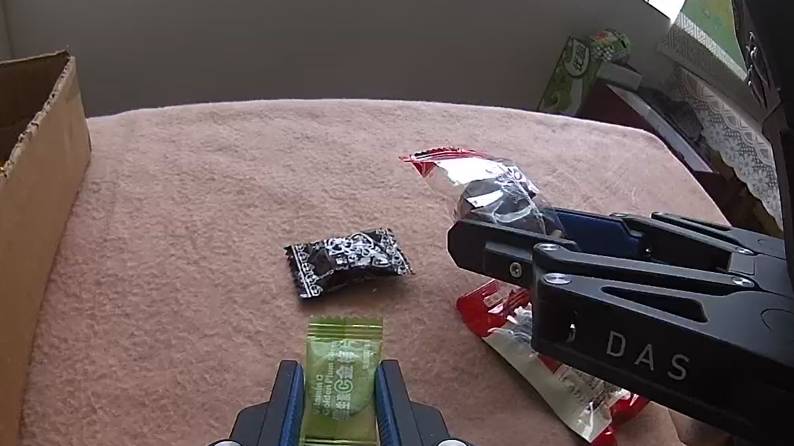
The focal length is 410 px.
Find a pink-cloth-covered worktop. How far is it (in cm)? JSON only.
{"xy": [213, 197], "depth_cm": 19.3}
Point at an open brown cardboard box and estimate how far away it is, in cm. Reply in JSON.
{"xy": [13, 251], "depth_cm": 10.6}
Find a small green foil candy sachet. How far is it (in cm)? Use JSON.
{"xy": [341, 381], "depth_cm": 12.0}
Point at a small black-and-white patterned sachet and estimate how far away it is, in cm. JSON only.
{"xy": [347, 261], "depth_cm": 16.9}
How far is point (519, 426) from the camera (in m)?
0.140
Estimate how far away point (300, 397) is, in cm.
10.5
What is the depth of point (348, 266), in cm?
16.7
